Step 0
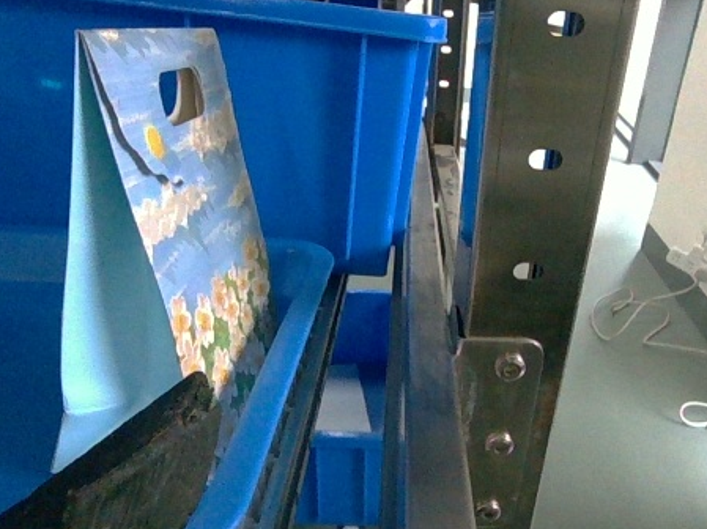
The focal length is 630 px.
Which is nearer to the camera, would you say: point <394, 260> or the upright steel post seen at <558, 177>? The upright steel post seen at <558, 177> is closest.
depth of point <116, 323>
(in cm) Roughly 21.7 cm from the viewpoint.
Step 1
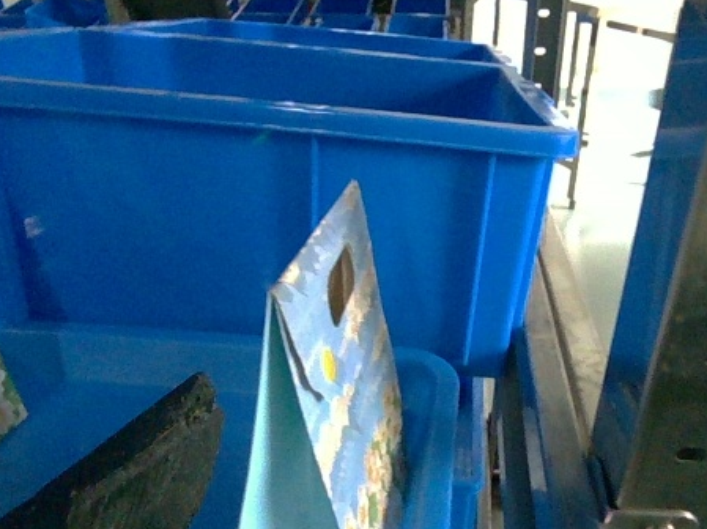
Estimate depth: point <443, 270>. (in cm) Roughly 37.1 cm from the viewpoint.
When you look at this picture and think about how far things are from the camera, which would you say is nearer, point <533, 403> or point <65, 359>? Point <533, 403> is nearer the lens.
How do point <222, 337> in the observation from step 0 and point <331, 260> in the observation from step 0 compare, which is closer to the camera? The closer one is point <222, 337> in the observation from step 0.
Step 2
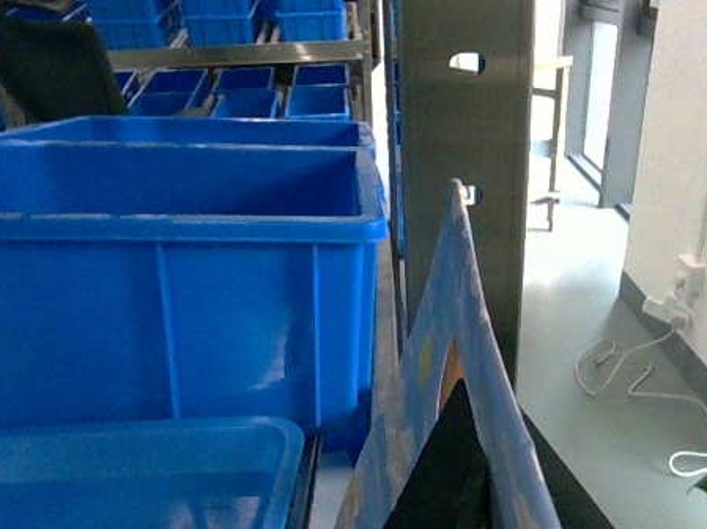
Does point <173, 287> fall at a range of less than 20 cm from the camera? no
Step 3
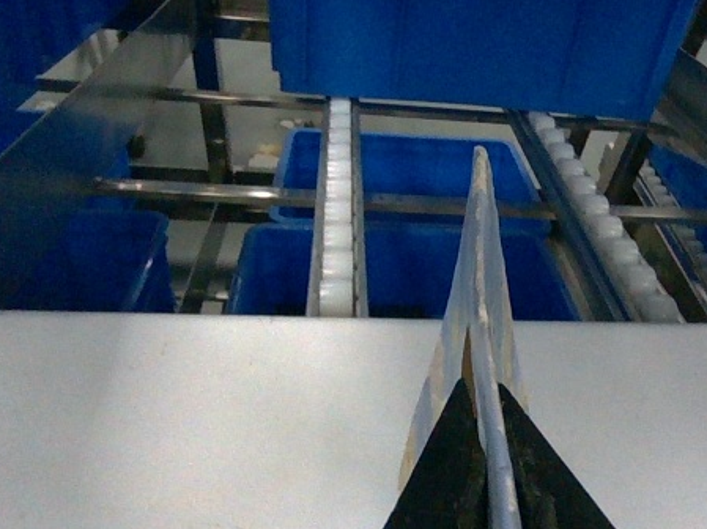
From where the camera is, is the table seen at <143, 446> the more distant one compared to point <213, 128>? no
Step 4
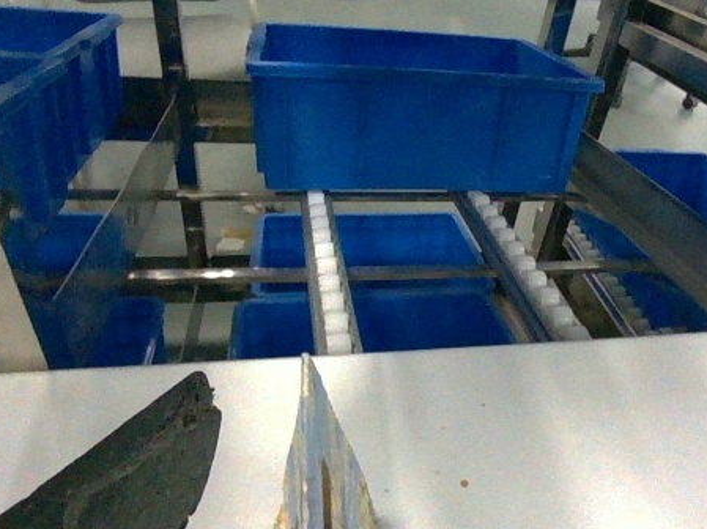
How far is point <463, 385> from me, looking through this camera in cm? The camera is 45.2 cm from point <463, 385>.
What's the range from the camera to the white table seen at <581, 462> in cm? 40.8 cm, roughly.
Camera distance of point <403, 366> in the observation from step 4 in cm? I'd say 46.3 cm.
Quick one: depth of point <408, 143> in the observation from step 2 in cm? 22.3 cm.
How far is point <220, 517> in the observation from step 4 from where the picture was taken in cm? Estimated at 37.3 cm.
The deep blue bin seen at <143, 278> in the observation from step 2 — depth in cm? 41.9 cm from the camera.
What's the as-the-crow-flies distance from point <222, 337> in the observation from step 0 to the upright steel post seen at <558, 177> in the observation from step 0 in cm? They're about 14.6 cm apart.
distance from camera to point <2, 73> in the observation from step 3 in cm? Somewhere near 57.7 cm.
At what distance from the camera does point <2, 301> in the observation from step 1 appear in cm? Somewhere near 42.4 cm.
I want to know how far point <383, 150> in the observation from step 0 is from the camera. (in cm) It's 38.7 cm away.
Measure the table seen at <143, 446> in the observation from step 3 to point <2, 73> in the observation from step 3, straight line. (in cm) Estimated: 43.9 cm.
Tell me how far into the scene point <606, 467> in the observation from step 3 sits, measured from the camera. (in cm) 27.8 cm, roughly.
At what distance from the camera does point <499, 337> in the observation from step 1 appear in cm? I'd estimate 39.4 cm.
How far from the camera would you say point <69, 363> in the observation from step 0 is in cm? Point <69, 363> in the observation from step 0 sits about 21.6 cm away.
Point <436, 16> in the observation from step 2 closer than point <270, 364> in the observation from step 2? yes
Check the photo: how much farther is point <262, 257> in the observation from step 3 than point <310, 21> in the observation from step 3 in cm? Just about 25.5 cm.
